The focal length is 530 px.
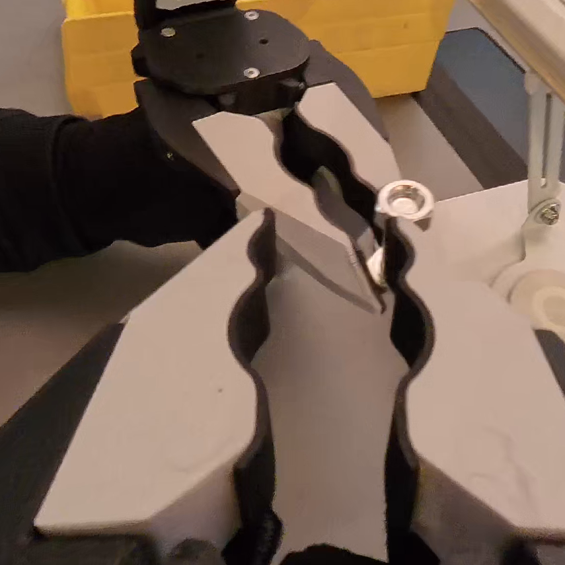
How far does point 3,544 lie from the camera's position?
2.55 inches

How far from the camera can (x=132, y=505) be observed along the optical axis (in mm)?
68

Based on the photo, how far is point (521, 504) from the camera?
0.208 ft

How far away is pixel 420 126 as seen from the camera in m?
0.434

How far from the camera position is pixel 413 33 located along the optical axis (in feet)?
1.313

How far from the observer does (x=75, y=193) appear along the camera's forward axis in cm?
30.6

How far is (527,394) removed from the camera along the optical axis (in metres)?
0.078

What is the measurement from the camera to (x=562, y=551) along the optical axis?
0.193 ft

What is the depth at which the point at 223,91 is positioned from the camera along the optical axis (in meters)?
0.220
